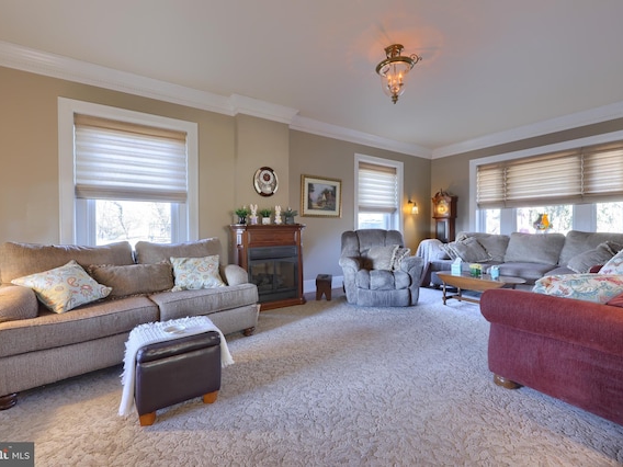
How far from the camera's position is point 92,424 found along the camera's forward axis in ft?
5.46

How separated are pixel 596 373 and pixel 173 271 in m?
3.28

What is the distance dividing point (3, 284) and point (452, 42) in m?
4.33

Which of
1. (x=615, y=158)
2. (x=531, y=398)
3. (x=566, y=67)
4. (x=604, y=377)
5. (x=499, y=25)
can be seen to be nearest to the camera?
(x=604, y=377)

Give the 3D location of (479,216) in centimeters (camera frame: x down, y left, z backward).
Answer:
(-33, -331, -585)

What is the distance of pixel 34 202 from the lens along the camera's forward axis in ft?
9.59

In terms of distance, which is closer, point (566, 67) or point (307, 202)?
point (566, 67)

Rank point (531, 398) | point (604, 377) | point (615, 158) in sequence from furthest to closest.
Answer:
point (615, 158), point (531, 398), point (604, 377)

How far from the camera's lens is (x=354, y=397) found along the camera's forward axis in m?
1.92

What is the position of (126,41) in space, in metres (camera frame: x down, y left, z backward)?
(-1.76, 1.69, -2.70)

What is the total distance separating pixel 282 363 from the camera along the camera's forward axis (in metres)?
2.39

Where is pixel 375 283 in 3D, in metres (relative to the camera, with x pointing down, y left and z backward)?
(0.66, -0.85, -3.95)

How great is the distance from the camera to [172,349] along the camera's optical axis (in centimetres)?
172

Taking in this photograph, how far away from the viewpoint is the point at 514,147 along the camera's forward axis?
5.27 metres

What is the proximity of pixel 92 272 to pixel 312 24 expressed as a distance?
9.47 feet

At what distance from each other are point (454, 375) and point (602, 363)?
864 millimetres

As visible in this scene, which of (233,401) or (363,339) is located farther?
(363,339)

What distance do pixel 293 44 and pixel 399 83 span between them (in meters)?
1.05

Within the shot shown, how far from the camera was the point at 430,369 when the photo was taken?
2.27 m

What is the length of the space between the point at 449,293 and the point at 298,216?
265cm

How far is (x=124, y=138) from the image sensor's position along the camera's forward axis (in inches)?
133

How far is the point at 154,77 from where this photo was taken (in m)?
3.38

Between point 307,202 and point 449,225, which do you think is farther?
point 449,225
